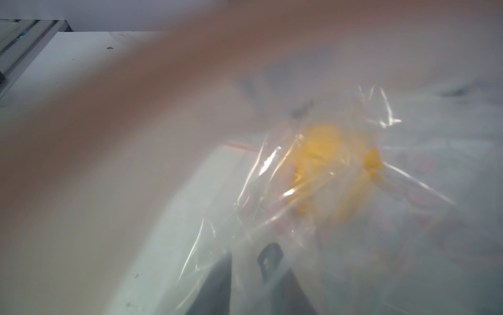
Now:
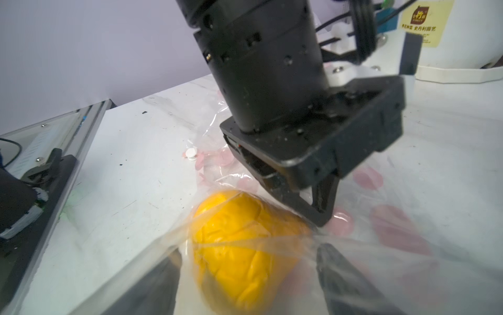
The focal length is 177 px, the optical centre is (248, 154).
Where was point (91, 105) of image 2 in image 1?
[37, 20]
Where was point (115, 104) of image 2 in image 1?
[71, 28]
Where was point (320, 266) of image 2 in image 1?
moved
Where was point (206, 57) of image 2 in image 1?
moved
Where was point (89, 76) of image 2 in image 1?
out of view
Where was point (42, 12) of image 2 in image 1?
out of view
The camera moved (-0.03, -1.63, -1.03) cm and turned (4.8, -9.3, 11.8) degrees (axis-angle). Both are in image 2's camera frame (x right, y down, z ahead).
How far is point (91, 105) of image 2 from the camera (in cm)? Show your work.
Match in image 1: (37, 20)
Lens distortion: small, but non-square pixels can throw off triangulation
Depth ≈ 44.2 cm
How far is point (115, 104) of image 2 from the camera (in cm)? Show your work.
Match in image 1: (71, 28)
Lens distortion: small, but non-square pixels can throw off triangulation
Depth ≈ 46.5 cm
